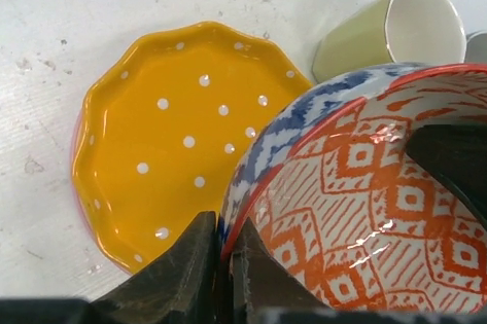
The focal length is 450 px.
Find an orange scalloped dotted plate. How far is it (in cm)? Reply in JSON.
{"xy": [201, 83], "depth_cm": 32.3}
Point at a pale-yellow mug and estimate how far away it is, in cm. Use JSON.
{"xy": [407, 28], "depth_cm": 35.6}
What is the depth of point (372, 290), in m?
0.181
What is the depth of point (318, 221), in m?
0.178
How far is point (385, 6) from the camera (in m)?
0.321
